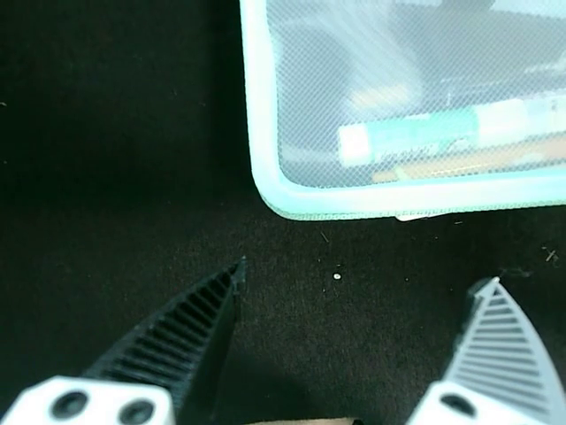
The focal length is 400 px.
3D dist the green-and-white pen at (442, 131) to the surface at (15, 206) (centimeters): 20.7
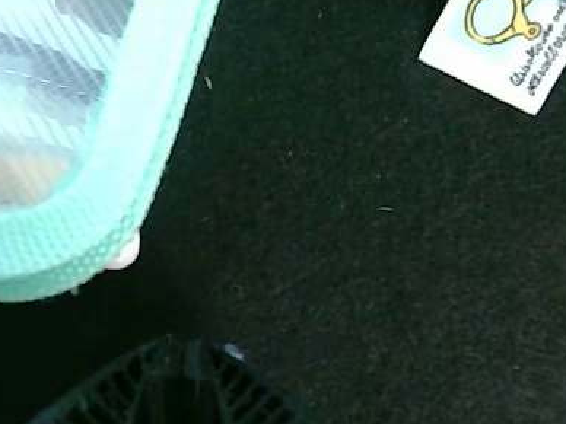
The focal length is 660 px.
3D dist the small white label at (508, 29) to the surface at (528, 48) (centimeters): 0.7
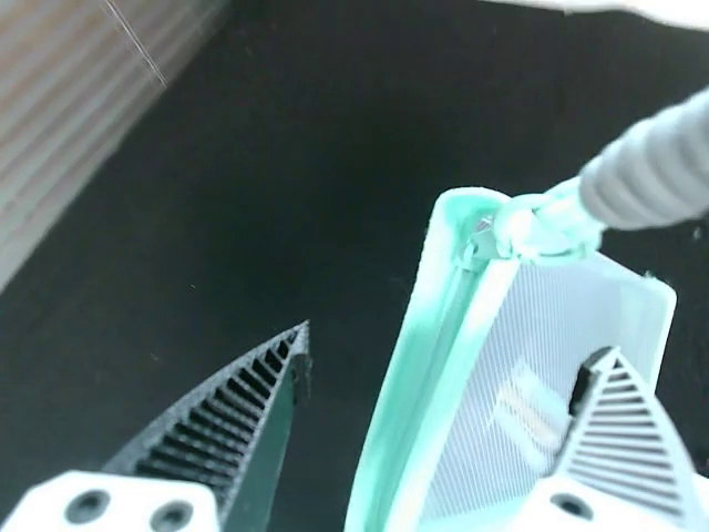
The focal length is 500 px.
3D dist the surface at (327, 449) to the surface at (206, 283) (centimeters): 15.5
